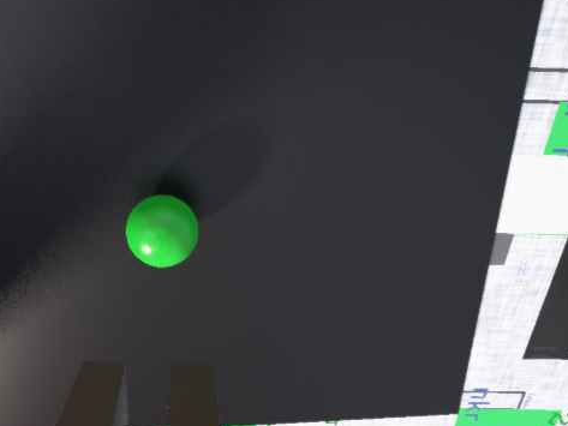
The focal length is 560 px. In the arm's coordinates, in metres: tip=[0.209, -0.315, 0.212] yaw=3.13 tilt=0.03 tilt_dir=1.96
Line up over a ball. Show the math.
Ball: pixel (162, 231)
Spot straight below the gripper: (181, 114)
Offset right in the picture ≈ -0.007 m
Offset up in the picture ≈ -0.051 m
Picture right, in the arm's axes = (cos(yaw), sin(yaw)) = (cos(3.13), sin(3.13)) = (-1.000, 0.012)
Picture up, in the arm's axes = (-sin(yaw), cos(yaw)) = (-0.012, -1.000)
Move = offset right · picture right + offset up · picture up = -0.007 · (-1.000, 0.012) + (-0.051) · (-0.012, -1.000) = (0.008, 0.051) m
Goal = tip + move = (0.209, -0.315) + (0.008, 0.051) = (0.217, -0.264) m
Distance to move = √(0.008² + 0.051²) = 0.052 m
Already lined up (within 0.02 m)? 0.052 ≥ 0.02, so no
